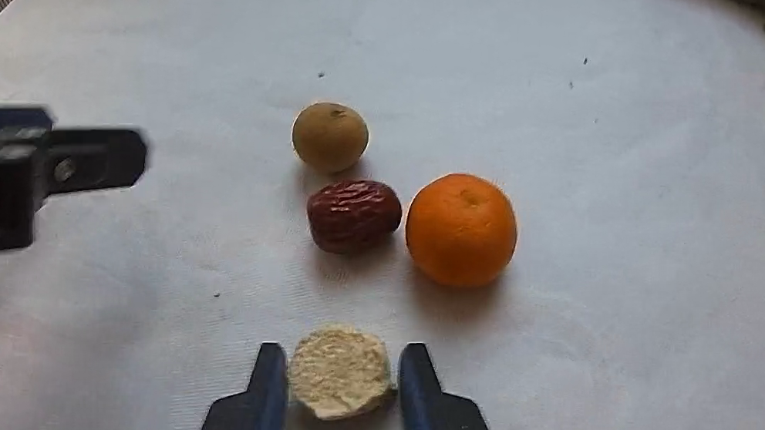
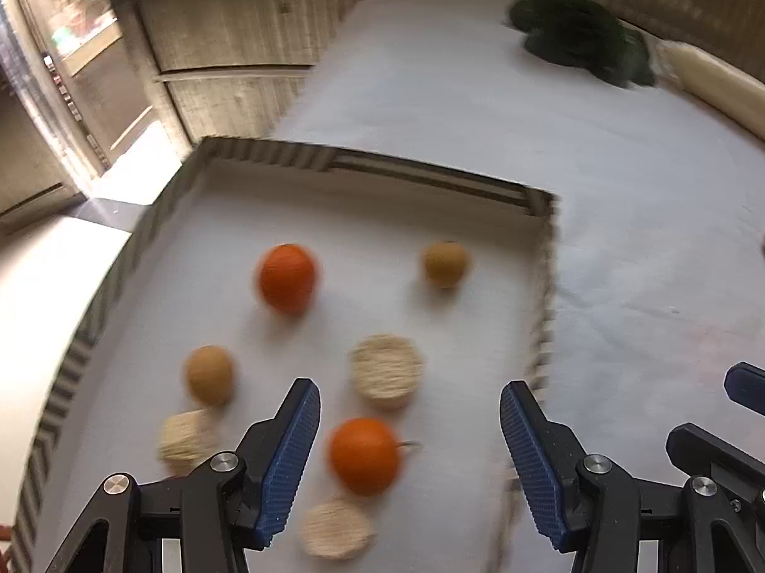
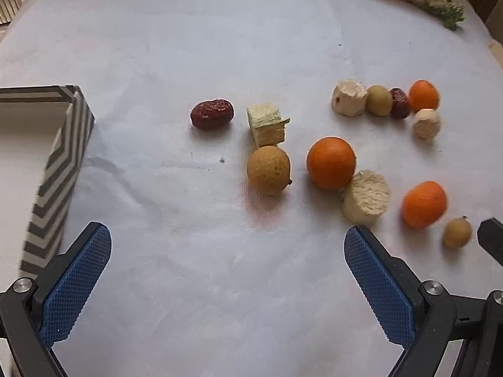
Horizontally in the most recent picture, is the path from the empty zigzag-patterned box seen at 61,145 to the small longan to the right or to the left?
right
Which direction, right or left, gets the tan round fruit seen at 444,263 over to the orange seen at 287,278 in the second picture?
left
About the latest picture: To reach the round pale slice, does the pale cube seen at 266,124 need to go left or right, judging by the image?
right
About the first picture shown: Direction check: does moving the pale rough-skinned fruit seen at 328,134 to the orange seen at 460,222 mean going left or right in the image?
right
